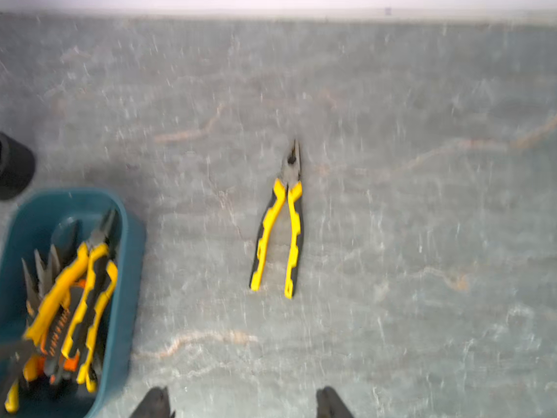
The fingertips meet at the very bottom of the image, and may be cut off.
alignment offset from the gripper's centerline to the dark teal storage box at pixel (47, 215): left 24.8 centimeters and down 9.4 centimeters
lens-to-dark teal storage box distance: 42.5 centimeters
